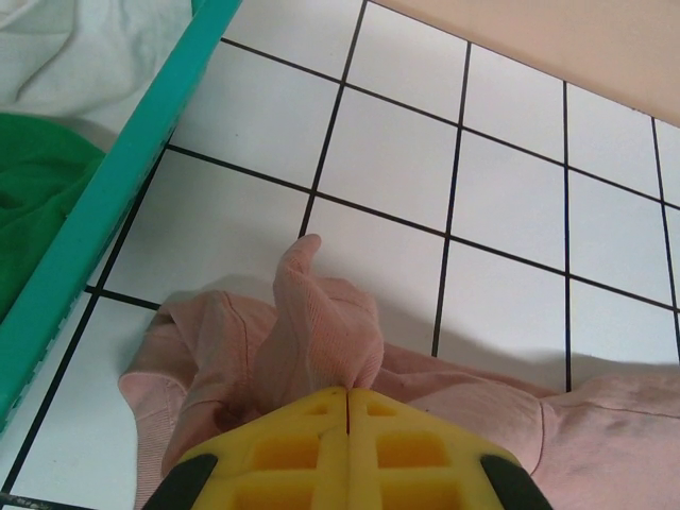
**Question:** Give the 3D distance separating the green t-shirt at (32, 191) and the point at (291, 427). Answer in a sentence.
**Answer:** My estimate is 7.0 inches.

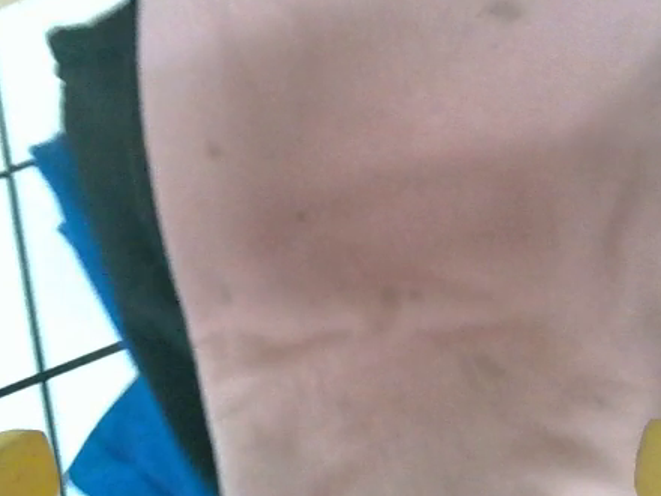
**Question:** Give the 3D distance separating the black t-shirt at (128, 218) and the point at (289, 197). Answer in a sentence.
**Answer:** My estimate is 2.7 inches.

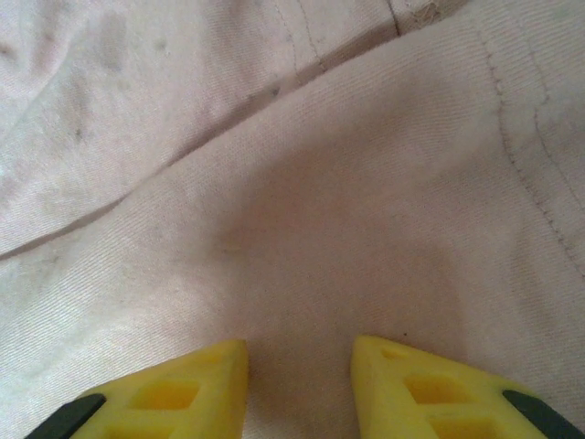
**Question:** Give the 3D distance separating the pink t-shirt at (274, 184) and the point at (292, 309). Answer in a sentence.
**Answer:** My estimate is 1.3 inches.

